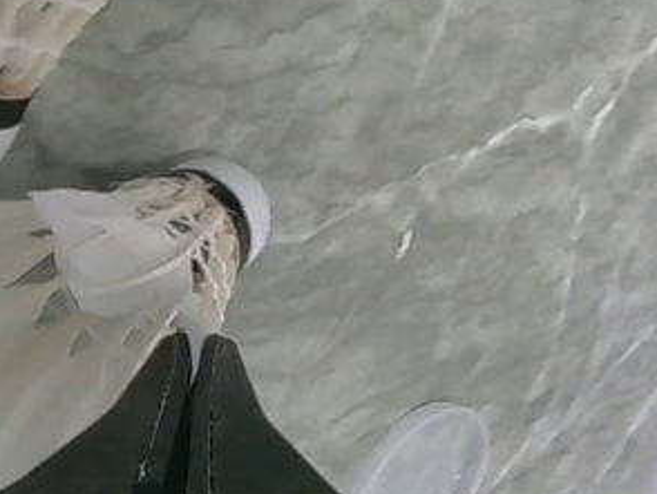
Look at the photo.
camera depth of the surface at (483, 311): 0.305 meters
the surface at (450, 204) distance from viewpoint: 0.269 meters
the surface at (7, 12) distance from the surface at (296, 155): 0.104 meters
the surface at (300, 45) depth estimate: 0.206 meters
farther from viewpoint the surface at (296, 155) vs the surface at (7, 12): the surface at (296, 155)
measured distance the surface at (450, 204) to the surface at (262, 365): 0.076 meters
